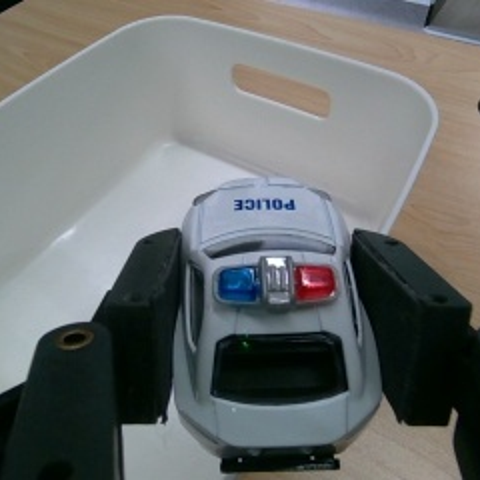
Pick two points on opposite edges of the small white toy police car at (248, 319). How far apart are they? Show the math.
True size ≈ 3.7 cm
Endpoints: (178, 324), (363, 312)
Size in the image = √((363 − 178)² + (324 − 312)²) = 185 px
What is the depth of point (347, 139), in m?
0.260
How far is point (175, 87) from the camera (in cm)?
30.9
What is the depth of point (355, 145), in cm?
25.9
